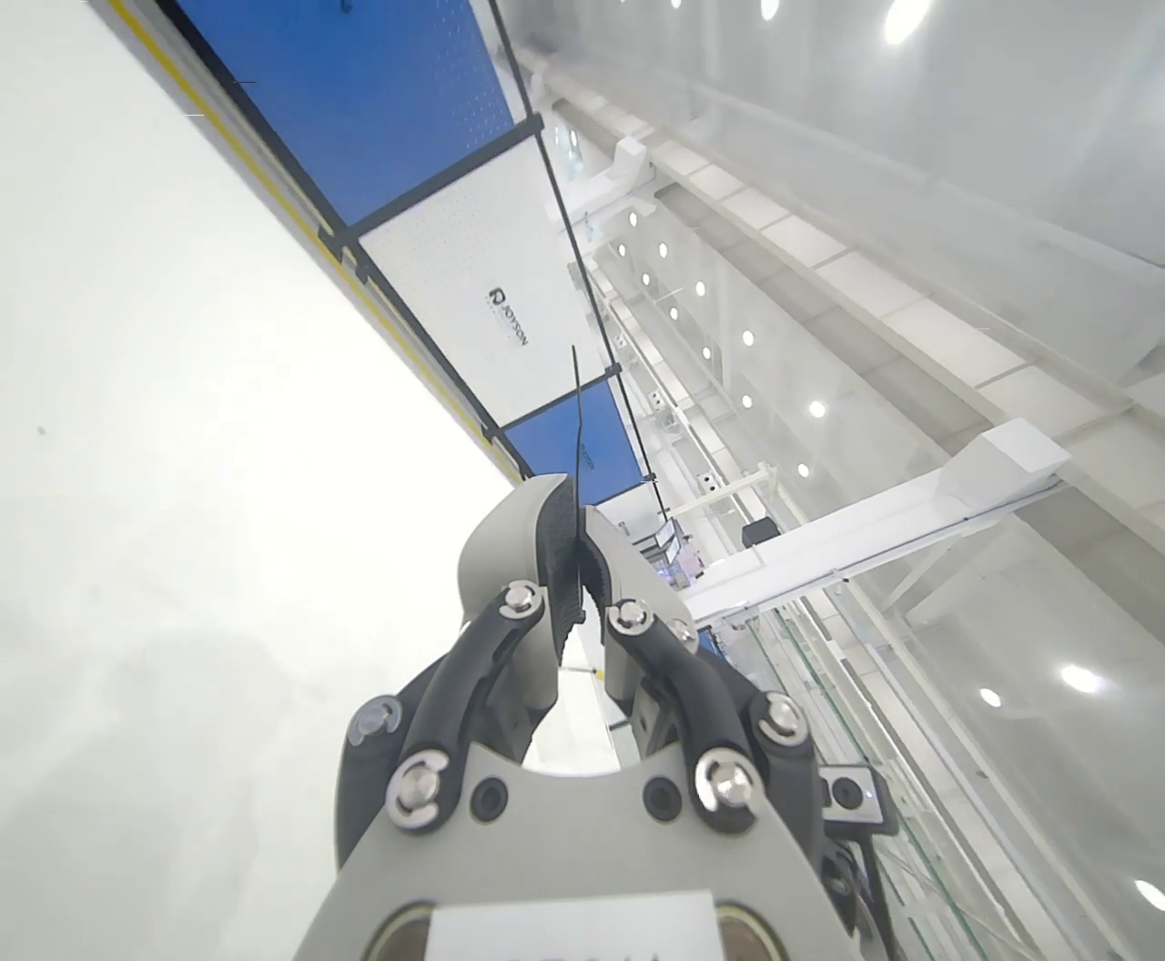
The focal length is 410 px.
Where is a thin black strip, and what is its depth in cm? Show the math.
Pixel: (528, 128)
Edge pixels: (349, 232), (543, 119)
Apparent size = √((543 - 349)² + (232 - 119)²) = 225 px
Actual size ≈ 93.3 cm
Distance from the camera = focal length × actual size / apparent size = 410 × 93.3 / 225 = 170.0 cm
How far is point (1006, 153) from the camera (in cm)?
293.8
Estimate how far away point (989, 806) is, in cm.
377.7
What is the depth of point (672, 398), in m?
6.609
